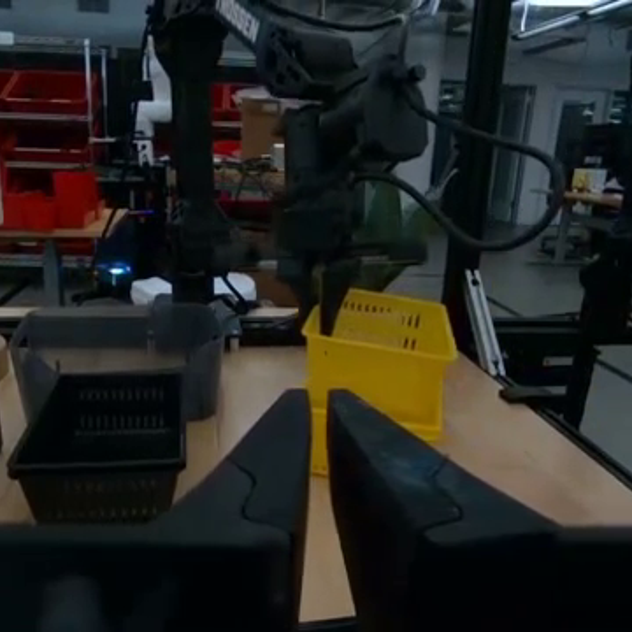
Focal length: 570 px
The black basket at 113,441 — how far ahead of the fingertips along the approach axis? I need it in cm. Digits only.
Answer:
33.5
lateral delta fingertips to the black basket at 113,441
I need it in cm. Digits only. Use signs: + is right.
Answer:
-15.3
